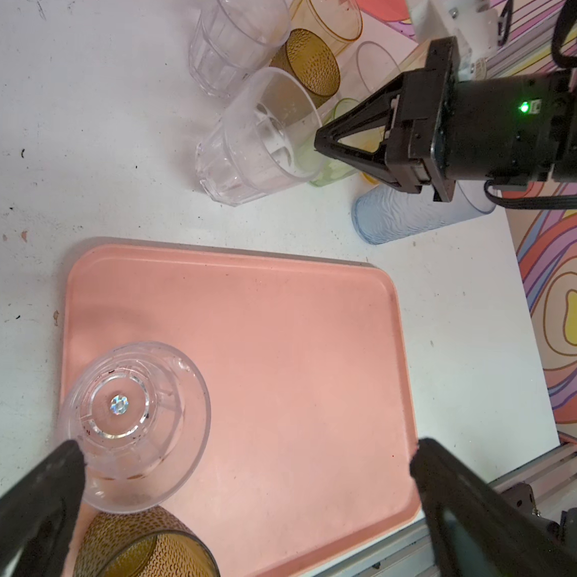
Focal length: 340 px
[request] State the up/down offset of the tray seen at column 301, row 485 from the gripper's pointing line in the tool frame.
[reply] It's 9.3 inches down.
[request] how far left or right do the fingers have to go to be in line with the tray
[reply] Maybe 2.1 inches right.
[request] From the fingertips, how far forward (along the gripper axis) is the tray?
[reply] About 5.7 inches along the axis.
